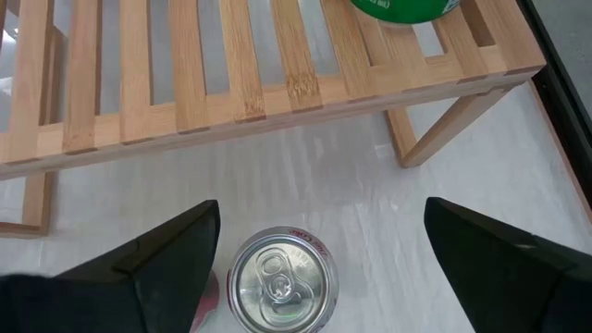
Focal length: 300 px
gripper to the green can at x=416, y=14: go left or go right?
For the green can at x=416, y=14, it's right.
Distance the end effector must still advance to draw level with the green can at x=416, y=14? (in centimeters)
Roughly 6.1 cm ahead of the tips.
